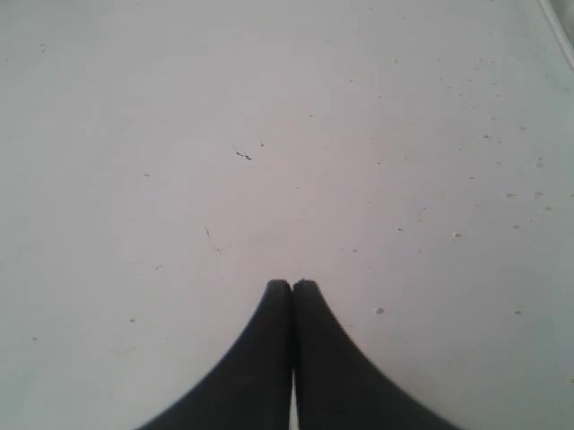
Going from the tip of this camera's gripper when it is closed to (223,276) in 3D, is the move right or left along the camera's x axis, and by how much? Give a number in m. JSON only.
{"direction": "left", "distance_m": 0.037}

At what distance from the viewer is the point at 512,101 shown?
34.3 centimetres

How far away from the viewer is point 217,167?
311mm

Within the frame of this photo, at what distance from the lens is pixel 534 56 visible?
0.381m

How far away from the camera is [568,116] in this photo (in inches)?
12.96

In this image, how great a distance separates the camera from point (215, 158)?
12.50 inches

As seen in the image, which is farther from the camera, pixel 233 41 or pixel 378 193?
pixel 233 41

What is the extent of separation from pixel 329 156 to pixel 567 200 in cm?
15.2

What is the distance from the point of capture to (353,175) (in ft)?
0.985

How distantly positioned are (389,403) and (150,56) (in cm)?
40.4

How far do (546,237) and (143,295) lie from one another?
236 mm

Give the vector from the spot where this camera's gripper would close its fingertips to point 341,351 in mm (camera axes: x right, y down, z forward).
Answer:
(9, -3, -38)

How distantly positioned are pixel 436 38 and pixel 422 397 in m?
0.319

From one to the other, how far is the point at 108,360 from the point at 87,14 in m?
0.383

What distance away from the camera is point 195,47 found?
416mm

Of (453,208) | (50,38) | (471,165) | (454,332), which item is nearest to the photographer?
(454,332)

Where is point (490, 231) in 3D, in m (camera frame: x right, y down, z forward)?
(0.122, 0.022, 0.266)

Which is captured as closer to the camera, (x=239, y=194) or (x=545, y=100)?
(x=239, y=194)

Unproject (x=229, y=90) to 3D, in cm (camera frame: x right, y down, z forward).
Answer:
(-4.7, -8.7, 36.9)

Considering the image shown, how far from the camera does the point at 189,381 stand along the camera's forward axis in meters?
0.220

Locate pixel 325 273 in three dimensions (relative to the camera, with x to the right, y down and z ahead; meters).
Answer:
(0.023, 0.045, 0.253)

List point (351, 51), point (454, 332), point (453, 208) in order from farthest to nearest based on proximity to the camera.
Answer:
point (351, 51) → point (453, 208) → point (454, 332)

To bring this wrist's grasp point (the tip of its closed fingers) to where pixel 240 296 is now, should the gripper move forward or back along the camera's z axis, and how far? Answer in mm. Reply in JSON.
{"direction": "forward", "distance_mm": 127}

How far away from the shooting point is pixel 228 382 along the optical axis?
71mm

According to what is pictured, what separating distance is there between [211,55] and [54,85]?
13.8cm

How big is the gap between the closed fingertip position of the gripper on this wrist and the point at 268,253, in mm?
144
